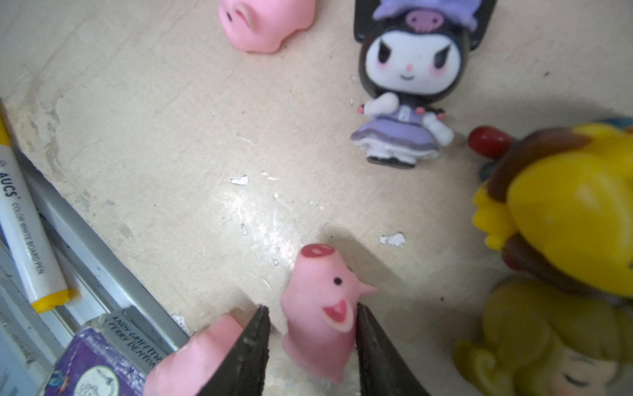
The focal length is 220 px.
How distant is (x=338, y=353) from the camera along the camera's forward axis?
8.4 cm

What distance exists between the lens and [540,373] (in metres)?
0.064

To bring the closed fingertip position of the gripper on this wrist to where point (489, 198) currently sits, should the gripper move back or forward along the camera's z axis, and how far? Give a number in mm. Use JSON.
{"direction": "back", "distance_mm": 24}

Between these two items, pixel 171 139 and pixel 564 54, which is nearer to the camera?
pixel 564 54

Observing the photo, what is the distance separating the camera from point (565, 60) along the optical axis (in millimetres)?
89

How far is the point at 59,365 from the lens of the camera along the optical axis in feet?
0.369

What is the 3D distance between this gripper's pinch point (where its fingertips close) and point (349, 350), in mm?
18

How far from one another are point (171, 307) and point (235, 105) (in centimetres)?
11.0

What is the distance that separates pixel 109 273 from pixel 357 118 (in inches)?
6.61

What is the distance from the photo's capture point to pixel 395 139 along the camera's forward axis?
2.97 inches

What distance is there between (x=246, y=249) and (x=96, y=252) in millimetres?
103

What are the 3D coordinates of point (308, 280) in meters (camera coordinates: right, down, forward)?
(-0.002, 0.031, 0.086)

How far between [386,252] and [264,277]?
0.203 ft

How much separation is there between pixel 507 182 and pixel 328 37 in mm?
94

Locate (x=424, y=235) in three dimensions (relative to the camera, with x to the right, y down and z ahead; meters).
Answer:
(0.049, 0.017, 0.099)

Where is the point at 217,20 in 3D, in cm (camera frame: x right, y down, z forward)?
(-5.1, -8.7, 11.9)

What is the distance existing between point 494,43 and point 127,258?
0.695 feet

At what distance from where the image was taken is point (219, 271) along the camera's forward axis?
4.69 inches

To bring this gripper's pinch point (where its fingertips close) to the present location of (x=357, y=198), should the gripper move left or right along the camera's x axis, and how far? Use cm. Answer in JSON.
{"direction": "right", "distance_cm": 2.2}

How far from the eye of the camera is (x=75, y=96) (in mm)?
138

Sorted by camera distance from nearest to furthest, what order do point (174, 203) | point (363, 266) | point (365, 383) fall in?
point (365, 383)
point (363, 266)
point (174, 203)

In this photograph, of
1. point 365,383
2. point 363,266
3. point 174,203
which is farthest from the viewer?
point 174,203

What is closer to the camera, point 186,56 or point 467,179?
point 467,179

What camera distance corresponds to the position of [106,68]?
0.134 m

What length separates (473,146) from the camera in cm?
8.8

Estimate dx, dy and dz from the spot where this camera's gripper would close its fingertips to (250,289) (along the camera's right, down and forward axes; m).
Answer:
(-0.032, -0.004, 0.021)

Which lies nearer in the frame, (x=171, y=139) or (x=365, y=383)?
(x=365, y=383)
